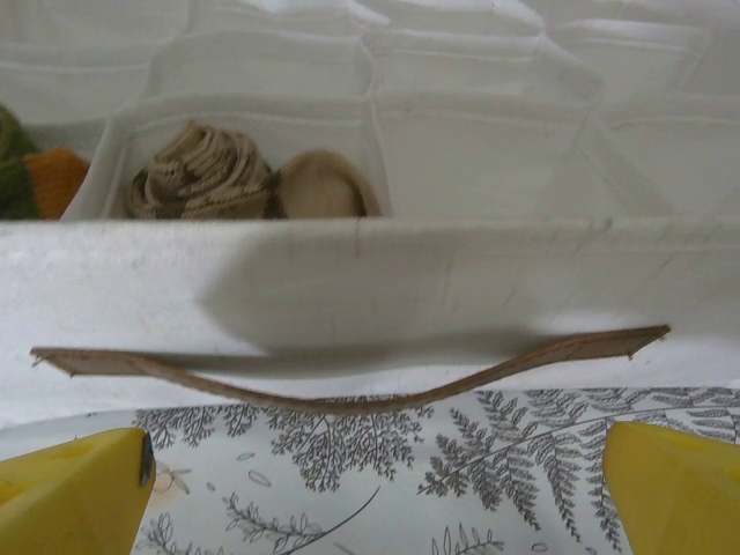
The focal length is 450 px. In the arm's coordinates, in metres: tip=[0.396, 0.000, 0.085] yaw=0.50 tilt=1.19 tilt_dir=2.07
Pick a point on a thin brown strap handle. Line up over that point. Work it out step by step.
Thin brown strap handle: pixel (626, 341)
Spot straight below the gripper: (375, 536)
Gap right in the image ≈ 0.072 m
Gap up in the image ≈ 0.037 m
Image right, in the arm's axes = (cos(yaw), sin(yaw)) = (cos(0.50), sin(0.50)) = (0.878, 0.479)
Image up, in the arm's axes = (-sin(yaw), cos(yaw)) = (-0.479, 0.878)
Move = gap right × image right + gap up × image up = 0.072 × (0.878, 0.479) + 0.037 × (-0.479, 0.878) = (0.045, 0.067) m
Goal = tip + move = (0.396, 0.000) + (0.045, 0.067) = (0.441, 0.067) m
Length of the move = √(0.045² + 0.067²) = 0.081 m
Lined up already (within 0.02 m)? 0.081 ≥ 0.02, so no
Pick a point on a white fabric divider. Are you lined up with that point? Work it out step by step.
White fabric divider: pixel (256, 63)
Spot straight below the gripper: (375, 536)
Gap right in the image ≈ -0.048 m
Gap up in the image ≈ 0.152 m
Image right, in the arm's axes = (cos(yaw), sin(yaw)) = (cos(0.50), sin(0.50)) = (0.878, 0.479)
Image up, in the arm's axes = (-sin(yaw), cos(yaw)) = (-0.479, 0.878)
Move = gap right × image right + gap up × image up = -0.048 × (0.878, 0.479) + 0.152 × (-0.479, 0.878) = (-0.115, 0.110) m
Goal = tip + move = (0.396, 0.000) + (-0.115, 0.110) = (0.281, 0.110) m
Length of the move = √((-0.115)² + 0.110²) = 0.159 m
Lined up (within 0.02 m)? 0.159 ≥ 0.02, so no
